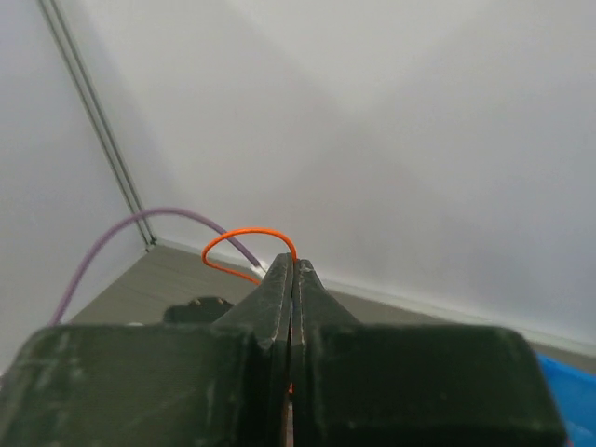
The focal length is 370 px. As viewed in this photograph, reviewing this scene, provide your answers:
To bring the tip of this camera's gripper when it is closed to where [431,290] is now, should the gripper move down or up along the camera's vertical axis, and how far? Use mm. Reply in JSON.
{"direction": "down", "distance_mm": 121}

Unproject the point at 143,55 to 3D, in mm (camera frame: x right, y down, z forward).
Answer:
(-312, -336, 726)

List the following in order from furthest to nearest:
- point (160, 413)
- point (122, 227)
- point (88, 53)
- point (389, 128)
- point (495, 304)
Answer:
point (122, 227) → point (88, 53) → point (495, 304) → point (389, 128) → point (160, 413)

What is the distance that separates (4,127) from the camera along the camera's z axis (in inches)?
27.79

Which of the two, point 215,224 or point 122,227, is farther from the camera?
point 122,227

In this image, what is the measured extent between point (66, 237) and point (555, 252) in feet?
3.31

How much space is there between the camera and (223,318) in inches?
3.29

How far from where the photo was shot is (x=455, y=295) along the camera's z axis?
0.73 meters

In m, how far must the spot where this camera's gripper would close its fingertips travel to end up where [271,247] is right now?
0.74

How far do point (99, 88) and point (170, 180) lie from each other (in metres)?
0.26

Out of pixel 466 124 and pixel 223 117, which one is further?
pixel 223 117

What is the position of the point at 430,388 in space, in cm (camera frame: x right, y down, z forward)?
(1.1, 1.4, 3.1)

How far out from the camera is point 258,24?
59.4cm

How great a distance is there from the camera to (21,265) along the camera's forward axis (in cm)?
78.0

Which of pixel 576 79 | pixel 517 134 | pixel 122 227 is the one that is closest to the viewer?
pixel 576 79

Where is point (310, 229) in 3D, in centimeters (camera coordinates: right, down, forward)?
(2.4, 1.4, 80.1)

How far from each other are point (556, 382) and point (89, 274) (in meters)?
1.00

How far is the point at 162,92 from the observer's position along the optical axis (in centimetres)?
75.9

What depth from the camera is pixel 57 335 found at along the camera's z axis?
34 millimetres

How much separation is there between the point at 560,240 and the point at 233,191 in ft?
2.08

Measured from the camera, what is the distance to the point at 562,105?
47.9cm

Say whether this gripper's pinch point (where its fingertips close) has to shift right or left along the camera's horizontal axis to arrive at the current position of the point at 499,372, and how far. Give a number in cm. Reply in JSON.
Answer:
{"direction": "right", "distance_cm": 2.0}

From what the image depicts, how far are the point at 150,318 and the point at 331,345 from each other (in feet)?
2.86

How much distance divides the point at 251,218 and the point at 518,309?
1.912ft

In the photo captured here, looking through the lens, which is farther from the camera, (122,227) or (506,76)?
(122,227)

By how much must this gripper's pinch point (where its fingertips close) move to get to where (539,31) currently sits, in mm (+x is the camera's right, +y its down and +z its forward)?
(301, -256, 298)

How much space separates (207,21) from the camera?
629mm
